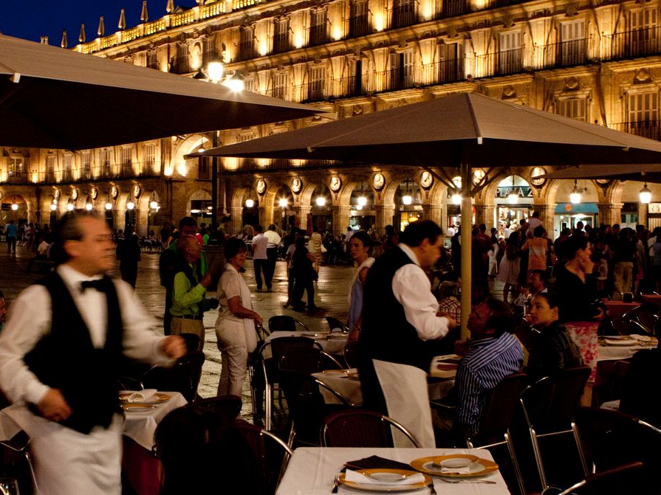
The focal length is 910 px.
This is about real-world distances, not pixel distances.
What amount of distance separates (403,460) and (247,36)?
37.5 metres

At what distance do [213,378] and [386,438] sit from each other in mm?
5079

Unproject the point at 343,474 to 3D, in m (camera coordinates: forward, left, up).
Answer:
(3.38, -0.04, -0.84)

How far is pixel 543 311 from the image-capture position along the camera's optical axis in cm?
580

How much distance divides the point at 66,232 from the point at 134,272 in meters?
13.5

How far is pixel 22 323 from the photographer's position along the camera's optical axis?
2983 millimetres

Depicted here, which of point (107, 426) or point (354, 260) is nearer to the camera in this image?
point (107, 426)

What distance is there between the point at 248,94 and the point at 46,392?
2013 millimetres

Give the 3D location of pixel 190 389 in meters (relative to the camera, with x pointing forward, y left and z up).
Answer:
(5.81, 0.91, -0.92)

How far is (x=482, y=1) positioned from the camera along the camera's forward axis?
31.2m

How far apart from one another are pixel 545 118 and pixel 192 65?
37459 millimetres

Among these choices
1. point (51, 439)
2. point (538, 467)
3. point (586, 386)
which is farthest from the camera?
point (586, 386)

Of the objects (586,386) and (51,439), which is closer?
(51,439)

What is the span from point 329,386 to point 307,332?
7.50ft

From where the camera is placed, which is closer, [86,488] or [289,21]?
[86,488]

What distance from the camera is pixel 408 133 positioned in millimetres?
5688

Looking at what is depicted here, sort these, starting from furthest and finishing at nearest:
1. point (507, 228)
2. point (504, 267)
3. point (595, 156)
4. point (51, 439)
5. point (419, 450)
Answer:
point (507, 228) → point (504, 267) → point (595, 156) → point (419, 450) → point (51, 439)

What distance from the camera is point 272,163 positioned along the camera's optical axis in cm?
3794

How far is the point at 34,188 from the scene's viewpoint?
5308 centimetres

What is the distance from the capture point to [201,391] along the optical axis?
8.49 m

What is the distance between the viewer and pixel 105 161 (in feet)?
155

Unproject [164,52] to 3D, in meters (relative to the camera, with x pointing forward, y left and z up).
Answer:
(43.72, 8.10, 9.55)

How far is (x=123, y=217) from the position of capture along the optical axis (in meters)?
45.9
